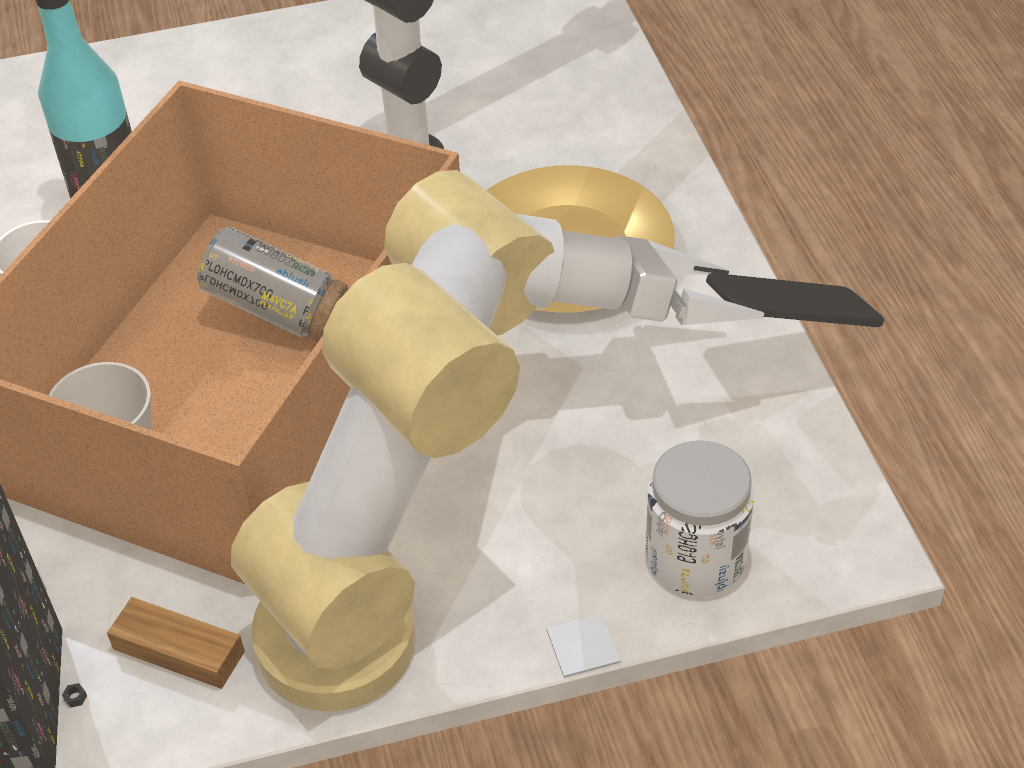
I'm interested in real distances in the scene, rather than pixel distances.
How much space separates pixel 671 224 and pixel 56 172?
2.187ft

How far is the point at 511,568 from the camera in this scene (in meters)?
1.38

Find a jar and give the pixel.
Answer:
(699, 517)

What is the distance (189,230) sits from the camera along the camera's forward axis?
1666mm

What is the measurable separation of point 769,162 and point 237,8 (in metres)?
1.25

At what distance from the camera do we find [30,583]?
49.86 inches

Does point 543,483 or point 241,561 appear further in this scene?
point 543,483

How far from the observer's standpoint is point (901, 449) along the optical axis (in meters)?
2.68

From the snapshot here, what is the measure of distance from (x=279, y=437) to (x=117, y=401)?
0.779 feet

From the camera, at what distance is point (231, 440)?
4.879 feet

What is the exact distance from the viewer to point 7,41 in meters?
3.53

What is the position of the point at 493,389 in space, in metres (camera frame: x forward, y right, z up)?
(1.172, -0.013, -0.004)

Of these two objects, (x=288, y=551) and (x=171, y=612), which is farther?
(x=171, y=612)

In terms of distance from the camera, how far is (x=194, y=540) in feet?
4.48

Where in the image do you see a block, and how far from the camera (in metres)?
(176, 642), 1.315 metres

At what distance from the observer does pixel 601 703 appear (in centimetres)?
237.5

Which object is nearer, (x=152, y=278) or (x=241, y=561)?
(x=241, y=561)

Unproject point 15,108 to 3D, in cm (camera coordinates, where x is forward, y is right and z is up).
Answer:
(183.4, -56.0, 31.1)

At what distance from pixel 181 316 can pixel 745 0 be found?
2.25m
